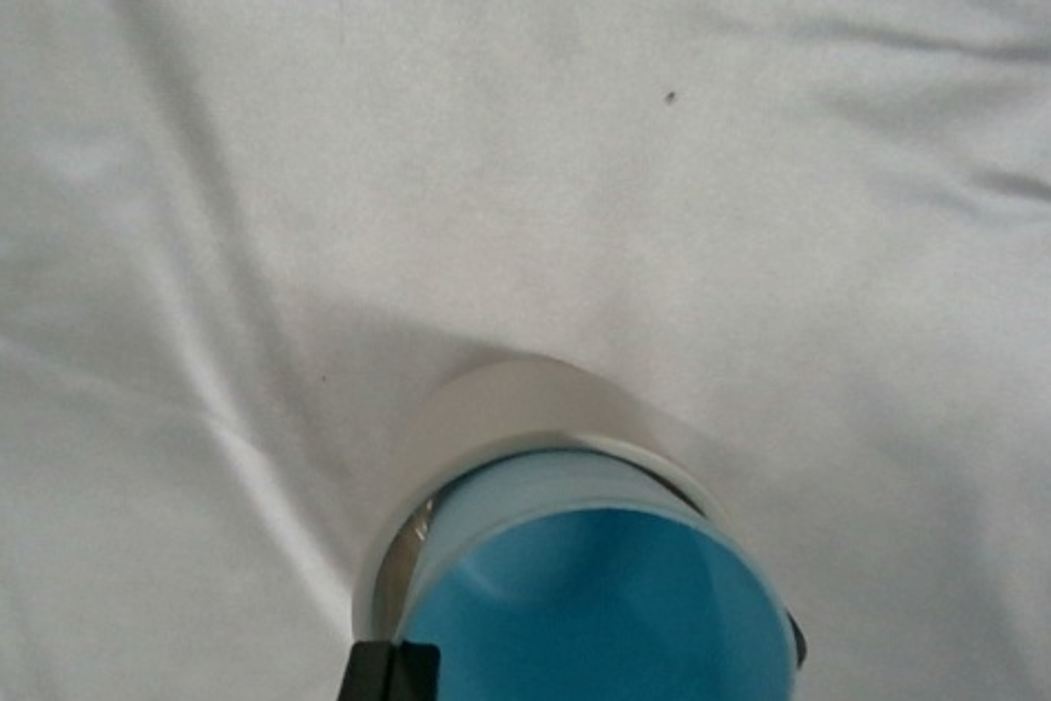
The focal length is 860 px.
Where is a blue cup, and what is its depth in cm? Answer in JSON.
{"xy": [605, 629], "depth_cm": 22.6}
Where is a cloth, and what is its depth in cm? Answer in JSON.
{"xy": [147, 169], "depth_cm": 25.0}
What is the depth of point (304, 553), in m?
0.29
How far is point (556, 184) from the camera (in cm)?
25.0
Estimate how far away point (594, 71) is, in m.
0.24
